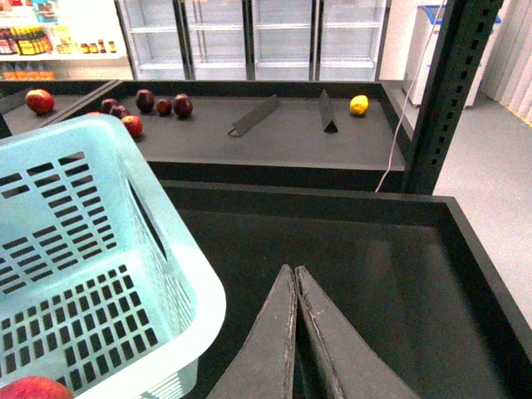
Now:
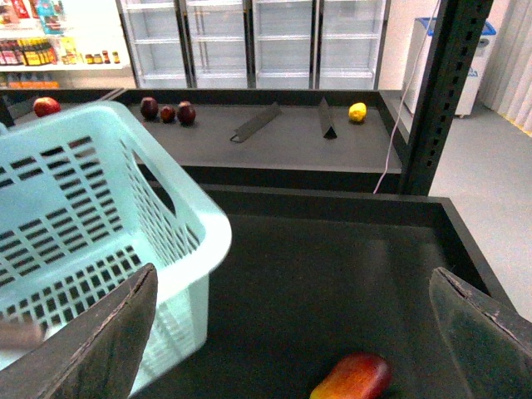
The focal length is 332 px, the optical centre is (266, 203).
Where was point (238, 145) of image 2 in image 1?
[236, 140]
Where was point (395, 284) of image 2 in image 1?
[398, 288]
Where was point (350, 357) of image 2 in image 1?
hidden
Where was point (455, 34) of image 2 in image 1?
[466, 26]
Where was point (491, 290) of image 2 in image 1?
[498, 297]
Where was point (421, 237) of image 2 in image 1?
[426, 238]
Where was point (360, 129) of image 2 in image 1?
[361, 122]
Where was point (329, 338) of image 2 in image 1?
hidden
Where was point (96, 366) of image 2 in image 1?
on the gripper
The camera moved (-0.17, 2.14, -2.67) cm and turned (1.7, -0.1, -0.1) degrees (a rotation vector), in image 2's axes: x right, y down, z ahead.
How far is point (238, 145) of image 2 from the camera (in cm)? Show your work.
In image 1: (236, 140)
Lens distortion: small
With the camera's turn undone = (236, 140) rotated by (-1.7, 0.1, 0.1) degrees = (237, 150)
Parallax in y = 150 − 145 = 5 px, too small to triangulate
Estimated depth ≈ 115.8 cm
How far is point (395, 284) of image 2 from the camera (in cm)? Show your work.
In image 1: (398, 288)
Lens distortion: small
With the camera's turn undone = (398, 288) rotated by (-1.7, 0.1, 0.1) degrees = (400, 299)
Parallax in y = 299 − 284 = 15 px
Pixels from centre = 299 − 203 = 96 px
Depth = (focal length × move down − pixels from centre × move ahead) / parallax = (332 × 2.14 − 96 × (-2.67)) / 15 = (710.48 − (-256.32)) / 15 = 966.8 / 15 = 64.5 cm
